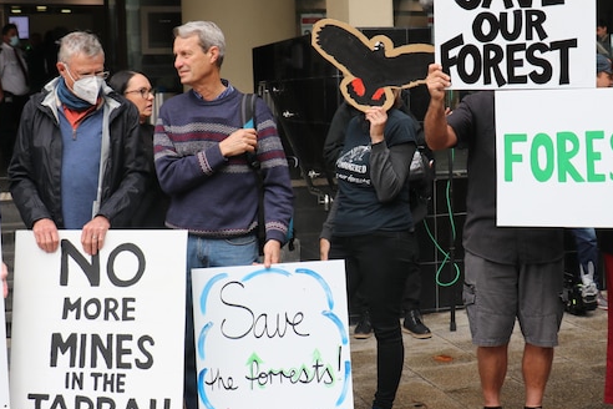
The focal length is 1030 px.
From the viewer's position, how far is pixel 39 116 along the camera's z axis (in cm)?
474

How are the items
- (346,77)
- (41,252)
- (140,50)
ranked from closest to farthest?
(41,252), (346,77), (140,50)

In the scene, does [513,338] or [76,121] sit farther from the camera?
[513,338]

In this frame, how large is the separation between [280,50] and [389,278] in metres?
4.17

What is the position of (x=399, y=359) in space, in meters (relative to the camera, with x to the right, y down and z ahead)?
(0.45, 0.75, 4.99)

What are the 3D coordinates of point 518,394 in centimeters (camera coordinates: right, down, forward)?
(117, 104, 566)

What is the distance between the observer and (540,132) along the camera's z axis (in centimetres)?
452

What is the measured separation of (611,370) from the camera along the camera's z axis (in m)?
4.70

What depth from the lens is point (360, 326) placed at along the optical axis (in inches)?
281

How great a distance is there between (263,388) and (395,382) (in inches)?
31.3

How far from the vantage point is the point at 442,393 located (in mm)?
5755

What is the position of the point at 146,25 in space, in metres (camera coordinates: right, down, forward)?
(-2.17, -2.43, 14.07)

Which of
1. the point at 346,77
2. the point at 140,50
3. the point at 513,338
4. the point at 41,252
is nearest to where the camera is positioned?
the point at 41,252

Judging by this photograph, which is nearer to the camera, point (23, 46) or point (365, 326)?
point (365, 326)

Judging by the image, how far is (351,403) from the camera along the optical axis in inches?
178

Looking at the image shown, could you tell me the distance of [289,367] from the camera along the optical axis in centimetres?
453

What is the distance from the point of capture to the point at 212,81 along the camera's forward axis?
467 cm

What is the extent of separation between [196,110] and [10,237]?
4.83 meters

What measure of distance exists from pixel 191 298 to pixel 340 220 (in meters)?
0.91

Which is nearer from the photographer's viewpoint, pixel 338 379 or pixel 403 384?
pixel 338 379

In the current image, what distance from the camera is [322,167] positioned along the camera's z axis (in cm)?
779

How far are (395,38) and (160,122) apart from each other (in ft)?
10.0

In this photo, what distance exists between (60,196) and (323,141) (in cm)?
318
